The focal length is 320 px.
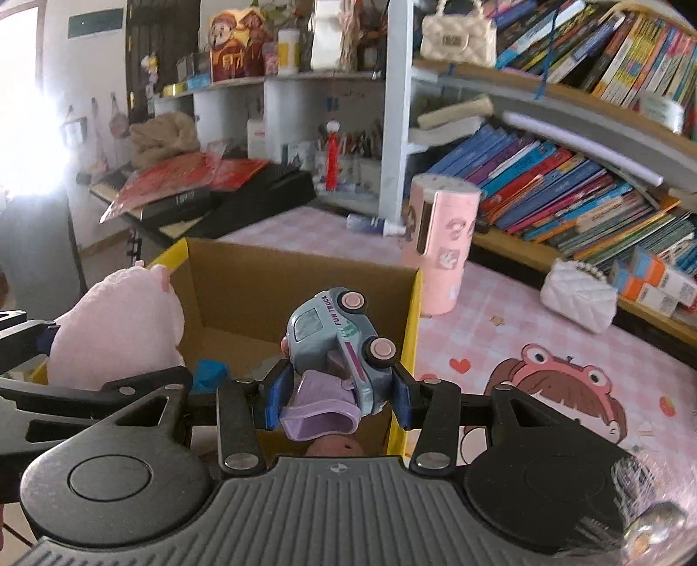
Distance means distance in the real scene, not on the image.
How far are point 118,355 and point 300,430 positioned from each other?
10.0cm

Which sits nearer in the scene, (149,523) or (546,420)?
(149,523)

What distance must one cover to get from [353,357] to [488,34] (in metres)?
0.513

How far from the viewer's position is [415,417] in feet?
0.307

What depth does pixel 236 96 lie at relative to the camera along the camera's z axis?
1007mm

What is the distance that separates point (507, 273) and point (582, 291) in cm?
15.7

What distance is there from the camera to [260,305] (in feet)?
1.062

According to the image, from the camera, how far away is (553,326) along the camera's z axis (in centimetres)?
38.2

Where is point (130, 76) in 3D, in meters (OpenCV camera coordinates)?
(-1.473, -1.520, 1.591)

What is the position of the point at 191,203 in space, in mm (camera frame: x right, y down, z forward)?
(-293, -173, 591)

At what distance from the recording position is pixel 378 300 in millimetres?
284

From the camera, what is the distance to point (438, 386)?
0.094m

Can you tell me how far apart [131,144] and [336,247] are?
0.989 m

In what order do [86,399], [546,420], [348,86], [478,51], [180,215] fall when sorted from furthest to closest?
1. [348,86]
2. [180,215]
3. [478,51]
4. [86,399]
5. [546,420]

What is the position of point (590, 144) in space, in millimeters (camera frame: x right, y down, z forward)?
(399, -228, 358)

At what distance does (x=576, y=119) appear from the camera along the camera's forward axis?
40.5cm

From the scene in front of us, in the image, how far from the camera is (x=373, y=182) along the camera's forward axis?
0.763 m

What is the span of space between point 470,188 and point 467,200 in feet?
0.093

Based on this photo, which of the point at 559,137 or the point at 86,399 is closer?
the point at 86,399

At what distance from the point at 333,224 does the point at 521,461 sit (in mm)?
597

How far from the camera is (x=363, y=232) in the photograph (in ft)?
1.903

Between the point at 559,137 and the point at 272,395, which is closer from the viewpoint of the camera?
the point at 272,395

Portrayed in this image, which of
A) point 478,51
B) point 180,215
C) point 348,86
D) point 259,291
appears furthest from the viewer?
point 348,86
